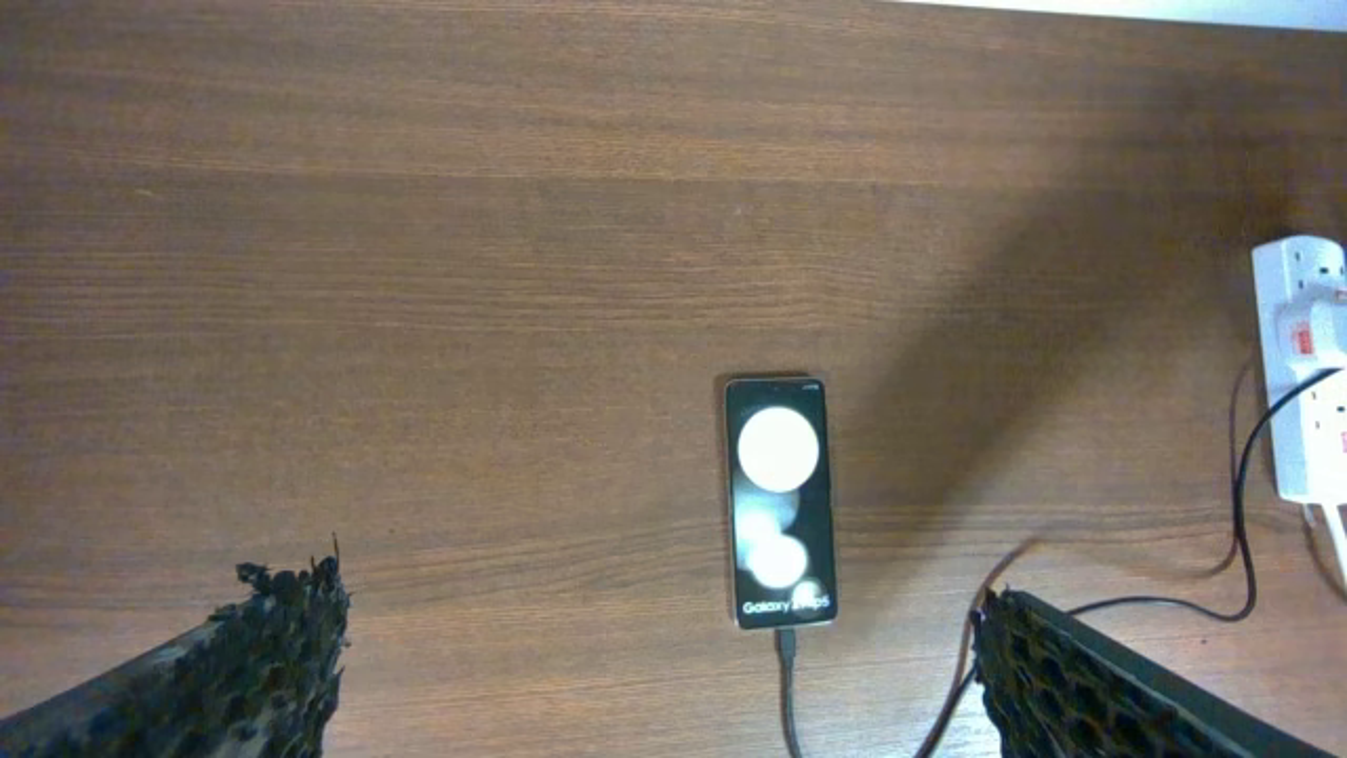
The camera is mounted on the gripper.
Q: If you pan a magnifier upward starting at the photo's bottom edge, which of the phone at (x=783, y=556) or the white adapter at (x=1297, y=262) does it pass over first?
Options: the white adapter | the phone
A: the phone
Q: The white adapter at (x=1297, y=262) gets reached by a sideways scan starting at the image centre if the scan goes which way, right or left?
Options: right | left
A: right
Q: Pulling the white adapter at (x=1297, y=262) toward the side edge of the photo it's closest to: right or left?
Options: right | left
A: right
